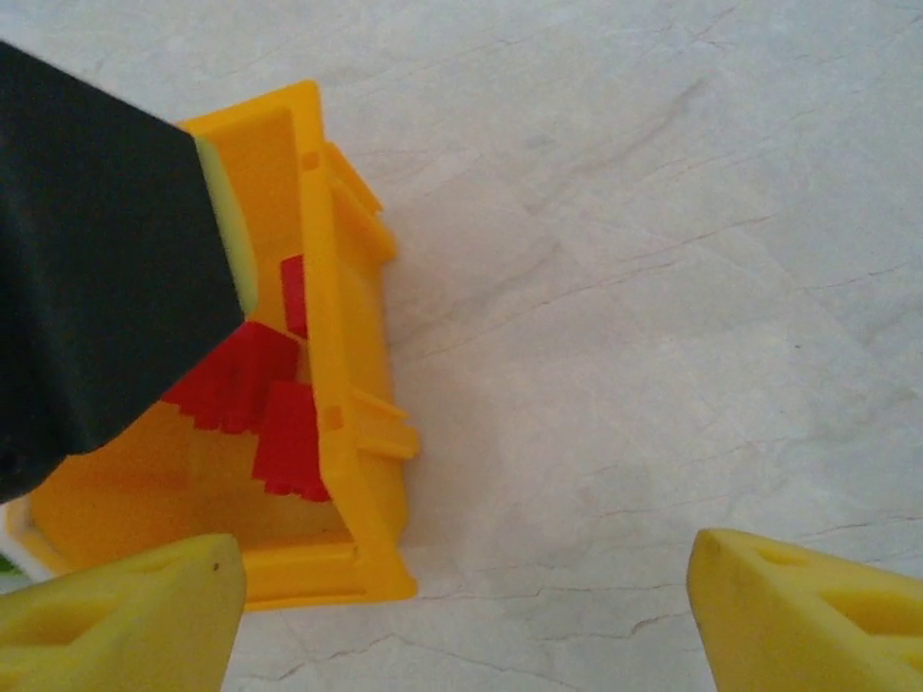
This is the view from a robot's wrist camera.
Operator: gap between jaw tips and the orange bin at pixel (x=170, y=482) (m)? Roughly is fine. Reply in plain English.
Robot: About 0.19 m straight-line.
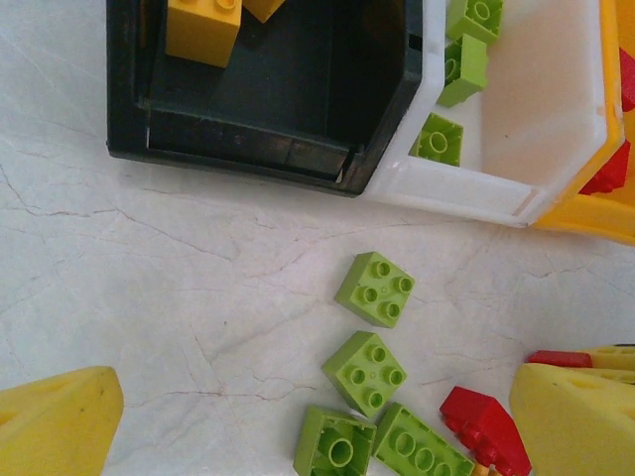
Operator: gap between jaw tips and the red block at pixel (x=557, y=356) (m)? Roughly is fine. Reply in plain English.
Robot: About 0.24 m straight-line.
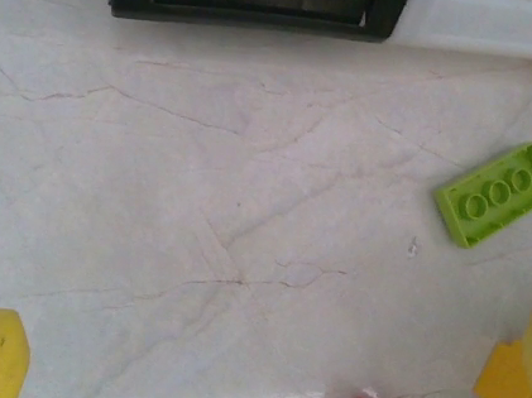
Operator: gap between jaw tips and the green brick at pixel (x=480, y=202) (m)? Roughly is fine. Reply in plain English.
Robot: About 0.19 m straight-line.
